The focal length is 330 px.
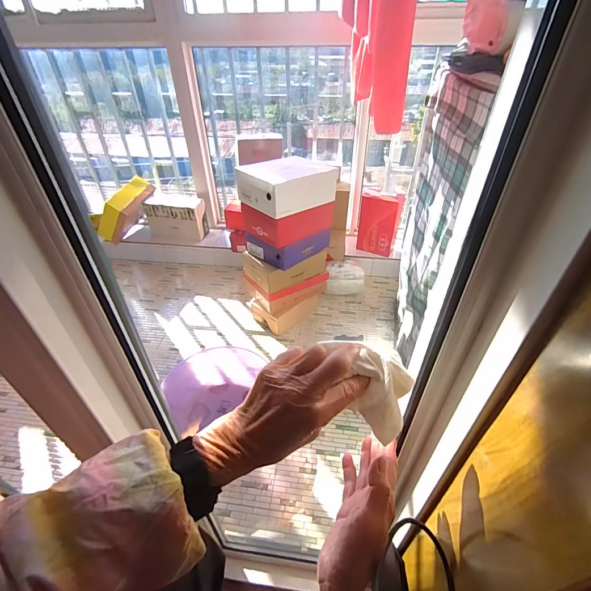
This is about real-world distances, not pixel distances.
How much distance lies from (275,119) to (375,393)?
6.221 feet

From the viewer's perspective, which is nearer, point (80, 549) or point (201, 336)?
point (80, 549)

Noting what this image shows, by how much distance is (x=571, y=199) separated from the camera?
0.582 ft

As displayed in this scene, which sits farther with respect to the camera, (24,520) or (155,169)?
(155,169)

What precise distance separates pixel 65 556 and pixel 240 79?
1.978m

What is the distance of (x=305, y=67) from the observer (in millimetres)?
1654

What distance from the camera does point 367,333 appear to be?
1526 mm

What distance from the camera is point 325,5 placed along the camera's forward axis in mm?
1481

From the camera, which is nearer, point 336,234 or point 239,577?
point 239,577

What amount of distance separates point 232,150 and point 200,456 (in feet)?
6.584

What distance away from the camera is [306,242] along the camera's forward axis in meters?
1.328

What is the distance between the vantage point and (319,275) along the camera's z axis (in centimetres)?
151.6

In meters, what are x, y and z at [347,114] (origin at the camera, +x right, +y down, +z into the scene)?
(0.287, -0.991, 1.778)

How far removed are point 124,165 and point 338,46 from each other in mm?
1449

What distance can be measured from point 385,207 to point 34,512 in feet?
5.676

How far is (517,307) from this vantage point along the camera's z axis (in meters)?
0.221

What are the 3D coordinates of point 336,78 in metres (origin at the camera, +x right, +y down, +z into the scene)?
(0.212, -1.117, 1.673)

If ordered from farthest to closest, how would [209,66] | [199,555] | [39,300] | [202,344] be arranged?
1. [209,66]
2. [202,344]
3. [39,300]
4. [199,555]

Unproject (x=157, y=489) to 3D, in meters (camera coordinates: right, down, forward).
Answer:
(-0.097, 0.137, 0.229)

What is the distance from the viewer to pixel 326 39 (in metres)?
1.576

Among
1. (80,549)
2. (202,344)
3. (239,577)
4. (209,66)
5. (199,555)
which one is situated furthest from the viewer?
(209,66)

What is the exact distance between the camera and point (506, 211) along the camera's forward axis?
207 mm

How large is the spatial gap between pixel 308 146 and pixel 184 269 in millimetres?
1060
